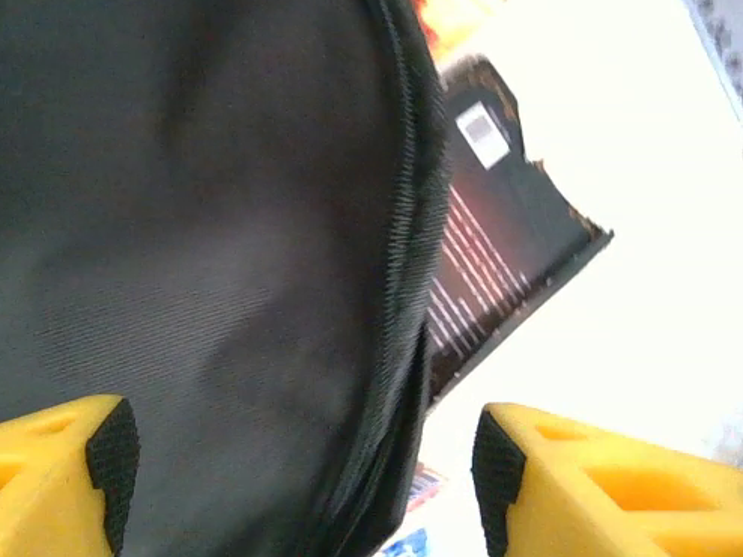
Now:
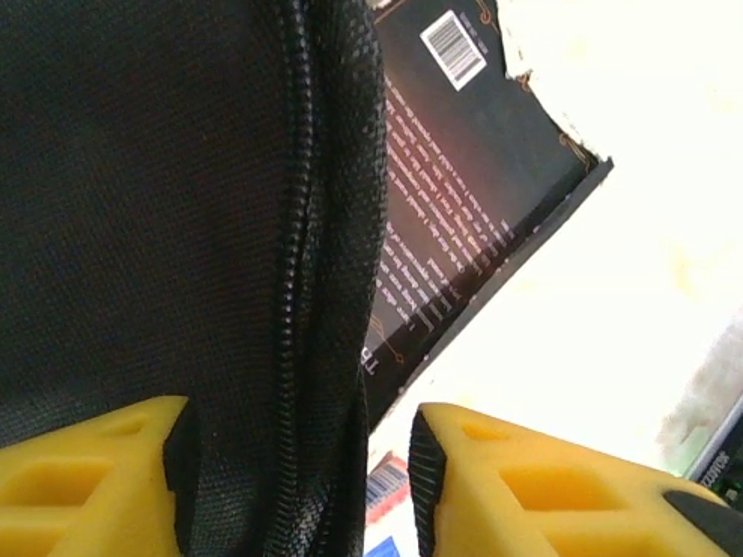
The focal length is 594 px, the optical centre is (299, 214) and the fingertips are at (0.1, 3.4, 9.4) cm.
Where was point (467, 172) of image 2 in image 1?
[492, 233]
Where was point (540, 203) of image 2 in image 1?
[552, 262]
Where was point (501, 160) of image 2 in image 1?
[520, 225]
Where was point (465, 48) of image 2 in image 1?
[493, 137]
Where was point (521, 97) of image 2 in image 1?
[537, 177]
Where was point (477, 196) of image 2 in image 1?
[501, 253]
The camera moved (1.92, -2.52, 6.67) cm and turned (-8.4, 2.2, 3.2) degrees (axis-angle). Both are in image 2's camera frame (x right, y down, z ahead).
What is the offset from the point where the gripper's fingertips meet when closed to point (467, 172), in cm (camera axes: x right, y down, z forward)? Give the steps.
Same point in image 1: (492, 233)
Lens distortion: small
Without the rotation = (492, 233) rotated by (8.4, -2.2, -3.2) degrees = (467, 136)
Parallax in y = 136 − 172 = -36 px
Pixels from centre = 136 − 214 = -78 px
Depth = (focal length × move down − pixels from centre × move ahead) / parallax = (594 × (-2.52) − (-78) × 6.67) / (-36) = (-1496.88 − (-520.26)) / (-36) = -976.62 / (-36) = 27.1 cm
Right of the camera = (x − centre x) × depth / focal length = (467 − 299) × 27.1 / 594 = 7.7 cm
Down from the camera = (y − centre y) × depth / focal length = (172 − 214) × 27.1 / 594 = -1.9 cm
From the fingertips = (right, down, depth) − fingertips = (7.7, -1.9, 27.1) − (0.1, 3.4, 9.4) = (7.6, -5.3, 17.7) cm
If I closed now, would that point be between the fingertips? no
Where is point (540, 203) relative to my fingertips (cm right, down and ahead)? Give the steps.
Same point in image 1: (552, 262)
Lens distortion: small
Without the rotation = (552, 262) rotated by (8.4, -2.2, -3.2) degrees = (525, 161)
Parallax in y = 161 − 203 = -42 px
Pixels from centre = 161 − 214 = -53 px
Depth = (focal length × move down − pixels from centre × move ahead) / parallax = (594 × (-2.52) − (-53) × 6.67) / (-42) = (-1496.88 − (-353.51)) / (-42) = -1143.37 / (-42) = 27.2 cm
Right of the camera = (x − centre x) × depth / focal length = (540 − 299) × 27.2 / 594 = 11.0 cm
Down from the camera = (y − centre y) × depth / focal length = (203 − 214) × 27.2 / 594 = -0.5 cm
From the fingertips = (right, down, depth) − fingertips = (11.0, -0.5, 27.2) − (0.1, 3.4, 9.4) = (10.9, -3.9, 17.8) cm
If I closed now, would that point be between the fingertips? no
